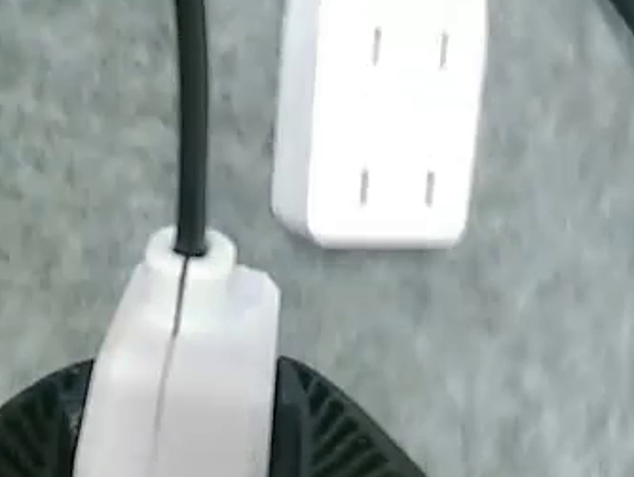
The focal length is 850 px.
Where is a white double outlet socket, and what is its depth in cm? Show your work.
Pixel: (384, 90)
Endpoints: (281, 56), (484, 72)
Span in the image = sqrt((484 - 281)**2 + (72 - 56)**2) = 204 px
Real span ~ 3.4 cm
Distance = focal length * real span / span in the image = 850 * 3.4 / 204 = 14.2 cm
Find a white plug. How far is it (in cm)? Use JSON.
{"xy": [173, 438], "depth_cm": 11.4}
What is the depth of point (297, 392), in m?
0.123
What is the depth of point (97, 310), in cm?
14.7
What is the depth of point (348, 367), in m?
0.165
